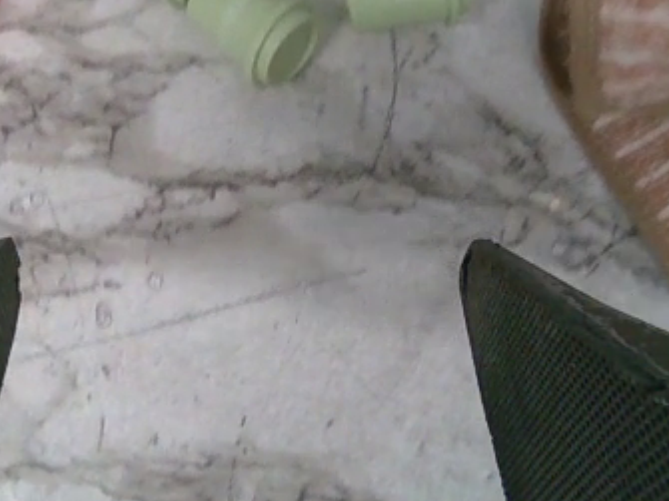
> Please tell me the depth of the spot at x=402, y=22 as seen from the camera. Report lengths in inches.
11.3 inches or so.
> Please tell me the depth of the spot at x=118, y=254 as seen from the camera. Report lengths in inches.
11.0 inches or so.
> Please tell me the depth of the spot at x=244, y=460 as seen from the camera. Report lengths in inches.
10.6 inches or so.
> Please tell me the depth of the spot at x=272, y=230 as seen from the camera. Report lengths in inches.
11.3 inches or so.
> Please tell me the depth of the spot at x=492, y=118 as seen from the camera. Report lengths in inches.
12.0 inches or so.
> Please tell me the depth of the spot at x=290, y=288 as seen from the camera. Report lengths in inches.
11.1 inches or so.
